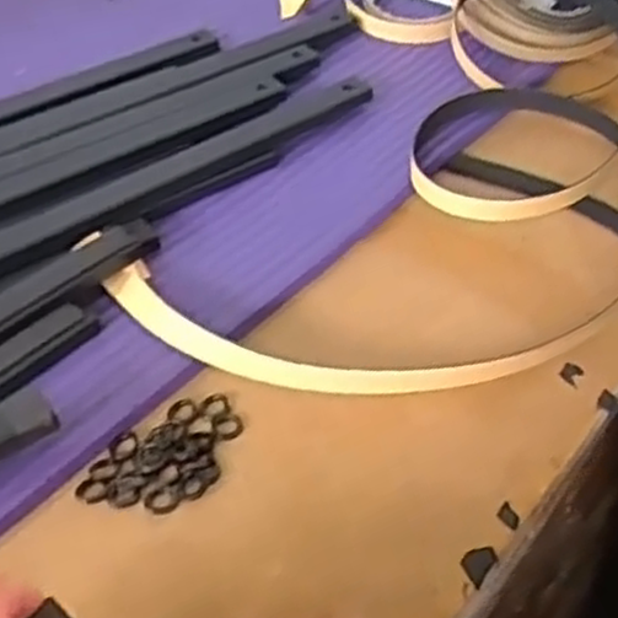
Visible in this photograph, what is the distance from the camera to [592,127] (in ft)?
1.681

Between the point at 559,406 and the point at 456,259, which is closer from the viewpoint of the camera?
the point at 559,406

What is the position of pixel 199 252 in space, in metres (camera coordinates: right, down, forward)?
(-0.053, -0.029, 0.491)

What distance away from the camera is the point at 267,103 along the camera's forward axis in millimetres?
564

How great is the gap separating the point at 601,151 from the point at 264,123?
0.651 feet

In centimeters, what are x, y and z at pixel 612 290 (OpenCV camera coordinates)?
(15.2, -0.9, 44.0)

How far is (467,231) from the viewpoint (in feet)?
1.561

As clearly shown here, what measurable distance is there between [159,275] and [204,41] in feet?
0.754

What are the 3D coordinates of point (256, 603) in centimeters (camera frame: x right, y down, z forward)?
(-1.8, 10.9, 35.3)

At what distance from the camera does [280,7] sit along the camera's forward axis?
0.661 m

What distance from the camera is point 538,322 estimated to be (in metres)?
0.430

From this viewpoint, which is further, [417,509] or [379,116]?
[379,116]

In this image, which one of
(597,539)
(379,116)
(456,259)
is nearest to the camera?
(456,259)

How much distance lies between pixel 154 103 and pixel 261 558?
1.044 feet

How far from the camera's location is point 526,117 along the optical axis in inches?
21.25

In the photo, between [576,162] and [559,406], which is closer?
[559,406]

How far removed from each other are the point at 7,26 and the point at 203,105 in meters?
0.218

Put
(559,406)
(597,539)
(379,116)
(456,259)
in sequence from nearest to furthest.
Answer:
(559,406), (456,259), (379,116), (597,539)

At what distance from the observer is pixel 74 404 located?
418mm

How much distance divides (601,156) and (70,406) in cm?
30.2

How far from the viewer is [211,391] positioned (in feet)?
1.387

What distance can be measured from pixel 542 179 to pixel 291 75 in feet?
0.587

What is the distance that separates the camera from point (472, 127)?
53.3 cm
